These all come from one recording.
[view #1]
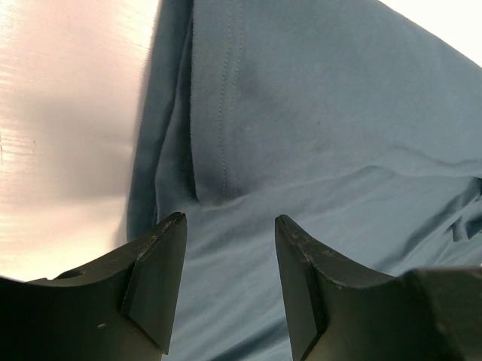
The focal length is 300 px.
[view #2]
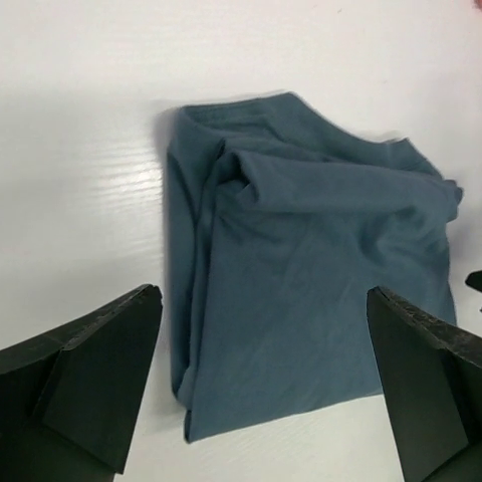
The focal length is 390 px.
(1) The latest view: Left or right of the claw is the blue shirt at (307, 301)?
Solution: right
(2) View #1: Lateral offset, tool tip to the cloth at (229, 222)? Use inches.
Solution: 0.1 to the left
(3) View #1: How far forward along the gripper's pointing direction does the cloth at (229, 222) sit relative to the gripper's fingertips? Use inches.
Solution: 0.6
